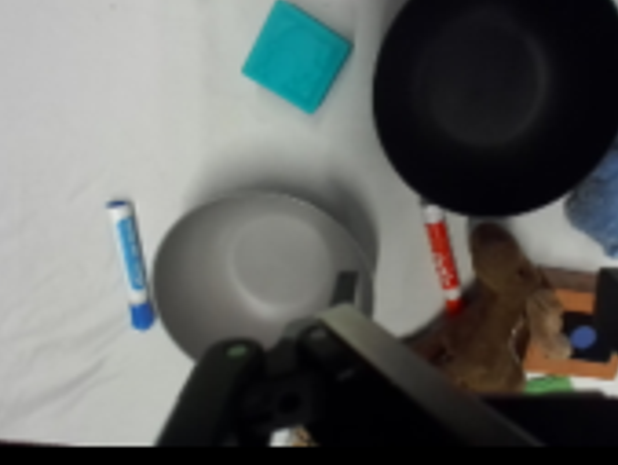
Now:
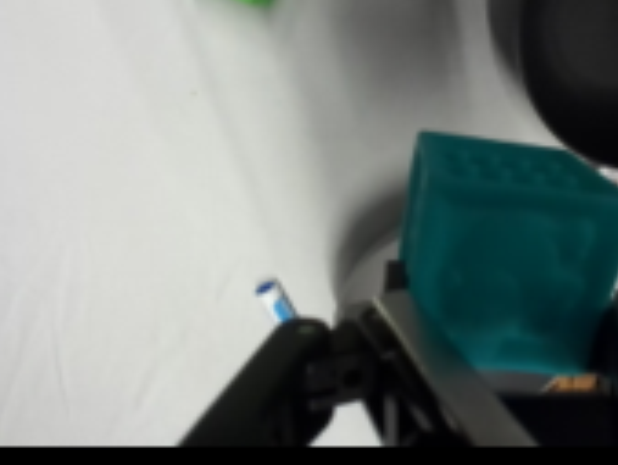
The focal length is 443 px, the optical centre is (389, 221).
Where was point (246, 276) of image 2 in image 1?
[103, 189]
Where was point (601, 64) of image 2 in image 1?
[457, 122]
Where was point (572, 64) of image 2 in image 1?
[435, 113]
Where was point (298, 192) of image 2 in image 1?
[177, 130]
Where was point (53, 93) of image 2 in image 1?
out of view
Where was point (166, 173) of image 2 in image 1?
[61, 67]
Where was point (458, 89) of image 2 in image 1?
[341, 97]
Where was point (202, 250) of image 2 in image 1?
[70, 149]
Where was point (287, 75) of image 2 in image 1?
[200, 27]
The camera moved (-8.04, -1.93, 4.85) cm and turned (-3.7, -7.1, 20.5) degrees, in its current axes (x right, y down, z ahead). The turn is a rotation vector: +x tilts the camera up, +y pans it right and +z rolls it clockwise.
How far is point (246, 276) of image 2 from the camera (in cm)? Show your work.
In image 1: (103, 189)
Lens distortion: small
Without the rotation = (103, 189) rotated by (3.7, 7.1, -20.5) degrees = (176, 250)
Parallax in x = 176 - 246 = -70 px
Pixels from centre = 176 - 389 = -213 px
Depth = (focal length · move right - pixels from centre · move ahead) / parallax = (443 · (-8.04) - (-213) · 4.85) / (-70) = (-3561.72 - (-1033.05)) / (-70) = -2528.67 / (-70) = 36.1 cm
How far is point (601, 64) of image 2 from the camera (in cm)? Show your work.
In image 1: (457, 122)
Lens distortion: small
Without the rotation = (457, 122) rotated by (3.7, 7.1, -20.5) degrees = (469, 61)
Parallax in x = 469 - 601 = -132 px
Pixels from centre = 469 - 389 = 80 px
Depth = (focal length · move right - pixels from centre · move ahead) / parallax = (443 · (-8.04) - 80 · 4.85) / (-132) = (-3561.72 - 388) / (-132) = -3949.72 / (-132) = 29.9 cm
